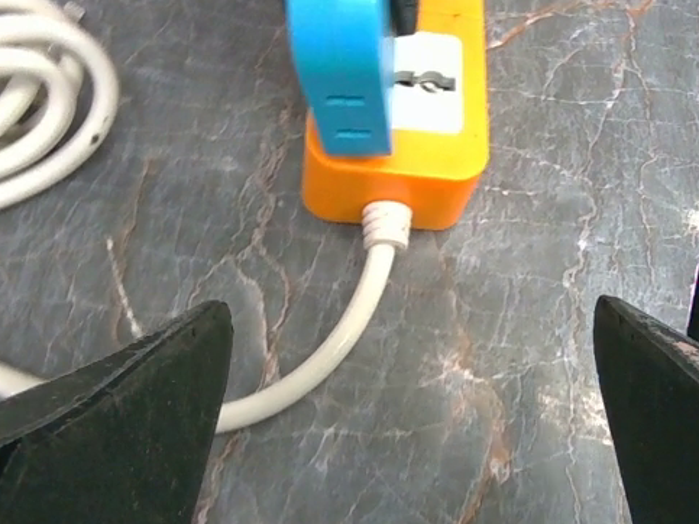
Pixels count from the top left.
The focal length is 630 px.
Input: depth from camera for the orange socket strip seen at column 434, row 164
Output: around 15.9 centimetres
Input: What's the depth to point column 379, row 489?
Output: around 16.6 centimetres
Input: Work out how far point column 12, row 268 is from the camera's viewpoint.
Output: around 18.8 centimetres
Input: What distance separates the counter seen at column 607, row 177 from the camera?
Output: around 19.8 centimetres
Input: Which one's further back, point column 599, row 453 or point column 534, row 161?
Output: point column 534, row 161
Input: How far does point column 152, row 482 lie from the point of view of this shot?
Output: around 11.0 centimetres
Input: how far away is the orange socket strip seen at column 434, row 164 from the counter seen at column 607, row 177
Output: around 7.4 centimetres
